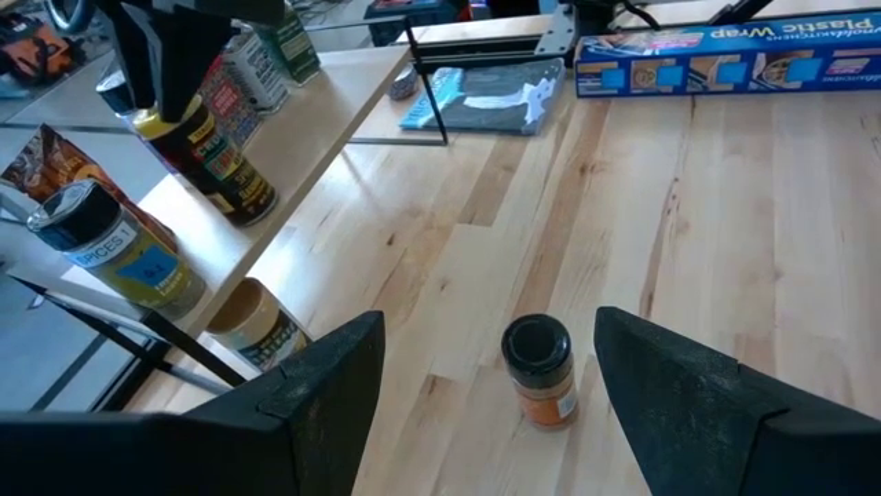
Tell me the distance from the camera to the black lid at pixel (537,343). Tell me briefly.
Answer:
About 28.8 centimeters from the camera.
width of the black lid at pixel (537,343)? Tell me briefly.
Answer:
Just about 4.2 centimeters.
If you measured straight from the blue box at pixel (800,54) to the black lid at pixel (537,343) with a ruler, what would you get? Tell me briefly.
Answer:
46.5 centimeters or so.
